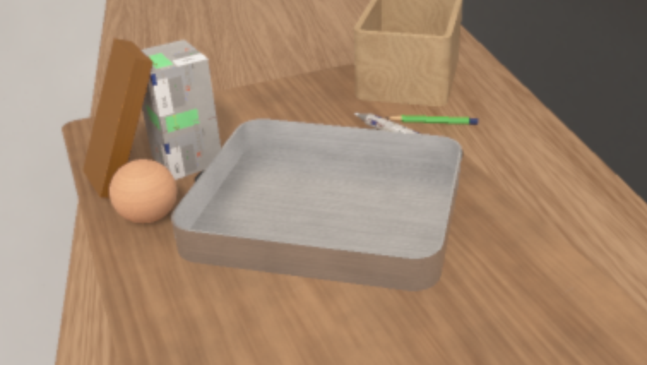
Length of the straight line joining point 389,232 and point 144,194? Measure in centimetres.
21.3
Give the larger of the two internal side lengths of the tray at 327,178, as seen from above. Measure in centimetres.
22.5
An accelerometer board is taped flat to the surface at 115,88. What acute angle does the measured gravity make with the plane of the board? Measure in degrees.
24
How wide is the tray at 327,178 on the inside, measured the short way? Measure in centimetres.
18.8
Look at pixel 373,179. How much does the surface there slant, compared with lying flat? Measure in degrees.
0
